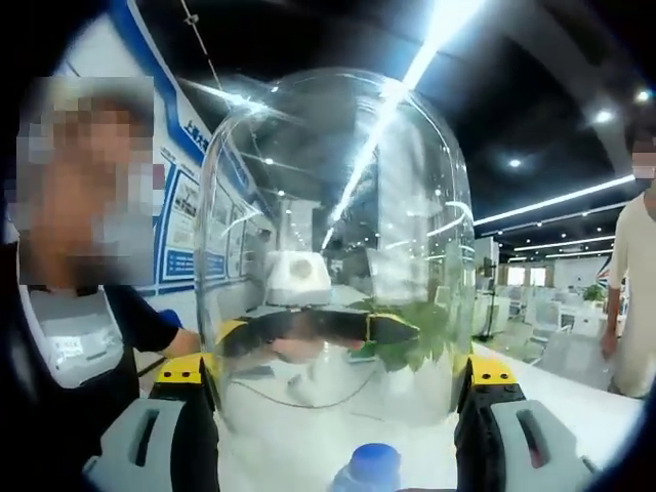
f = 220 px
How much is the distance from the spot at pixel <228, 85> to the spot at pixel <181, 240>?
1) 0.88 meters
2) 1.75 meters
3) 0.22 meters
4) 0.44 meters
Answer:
2
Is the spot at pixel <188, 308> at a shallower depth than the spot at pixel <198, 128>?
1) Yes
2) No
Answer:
2
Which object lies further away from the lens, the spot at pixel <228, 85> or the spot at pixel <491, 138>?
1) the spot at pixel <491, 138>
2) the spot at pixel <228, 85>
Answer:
1
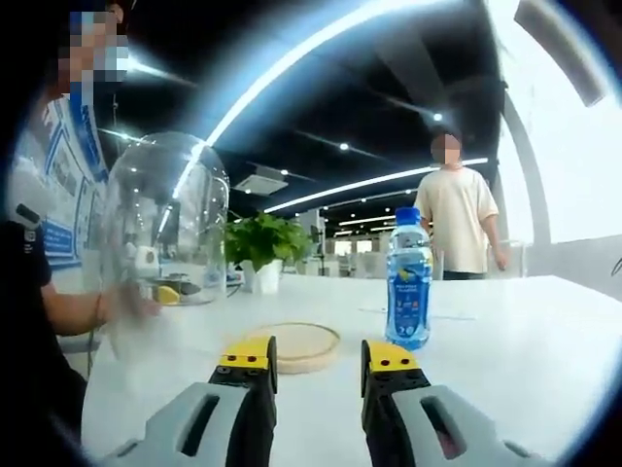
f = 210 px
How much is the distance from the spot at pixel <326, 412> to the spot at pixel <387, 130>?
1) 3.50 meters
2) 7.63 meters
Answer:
1
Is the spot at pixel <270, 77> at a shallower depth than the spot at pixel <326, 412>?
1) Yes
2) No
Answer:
2
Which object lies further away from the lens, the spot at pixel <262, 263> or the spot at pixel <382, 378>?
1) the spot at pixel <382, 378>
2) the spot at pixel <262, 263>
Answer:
2
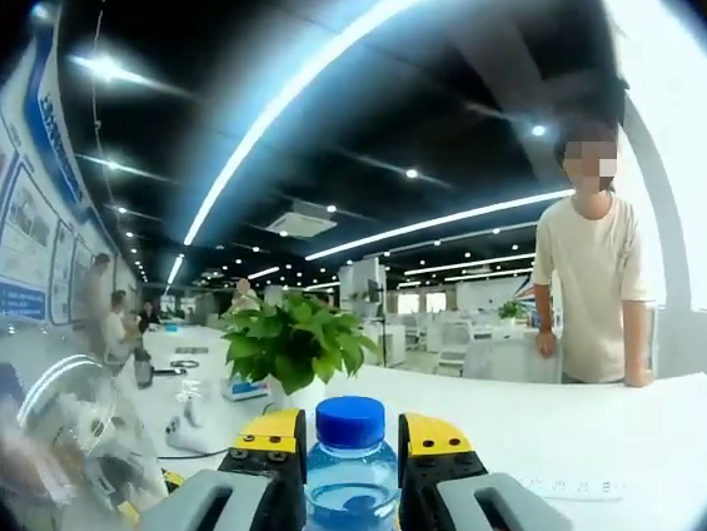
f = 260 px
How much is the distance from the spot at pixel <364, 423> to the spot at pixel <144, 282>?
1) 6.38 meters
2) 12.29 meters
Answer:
1
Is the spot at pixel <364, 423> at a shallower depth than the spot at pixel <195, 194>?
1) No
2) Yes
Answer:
2
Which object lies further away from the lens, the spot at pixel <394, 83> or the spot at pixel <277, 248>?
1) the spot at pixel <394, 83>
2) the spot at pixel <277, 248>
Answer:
2
